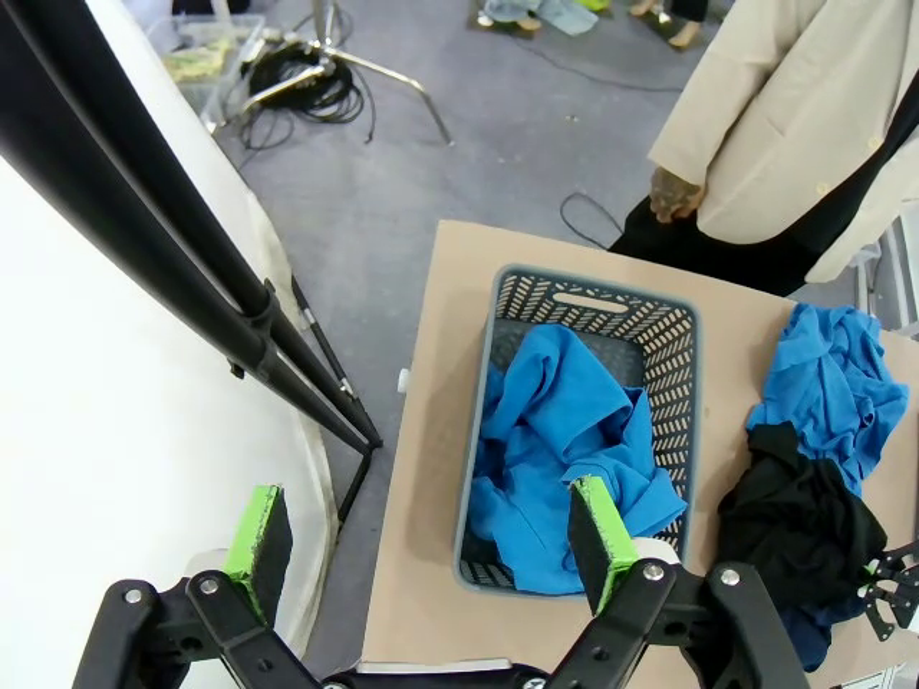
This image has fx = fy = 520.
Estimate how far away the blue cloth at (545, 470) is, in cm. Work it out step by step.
True span: about 21.3 cm
Endpoints: (471, 529), (644, 392)
Apparent span = sqrt((644 - 471)^2 + (529 - 392)^2) = 221 px
Depth = focal length * true span / apparent span = 520 * 21.3 / 221 = 50.1 cm
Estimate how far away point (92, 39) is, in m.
0.114
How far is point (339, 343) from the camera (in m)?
1.457
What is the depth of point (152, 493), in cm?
49.4
